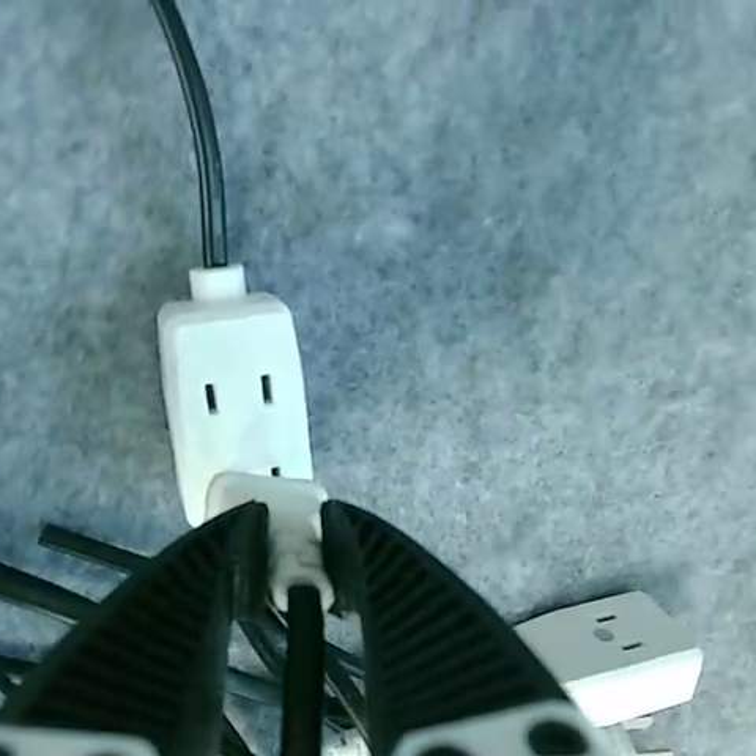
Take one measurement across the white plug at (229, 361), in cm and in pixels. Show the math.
True span ≈ 4.4 cm
Edge pixels: (215, 268), (246, 472)
Apparent span = sqrt((246 - 215)^2 + (472 - 268)^2) = 206 px
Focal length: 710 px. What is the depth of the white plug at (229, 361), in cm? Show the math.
Distance = focal length * true span / apparent span = 710 * 4.4 / 206 = 15.2 cm
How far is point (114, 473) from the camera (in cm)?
16.2
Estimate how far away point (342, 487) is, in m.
0.184
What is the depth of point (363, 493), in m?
0.186
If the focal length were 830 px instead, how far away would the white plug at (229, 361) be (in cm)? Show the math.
Distance = focal length * true span / apparent span = 830 * 4.4 / 206 = 17.7 cm
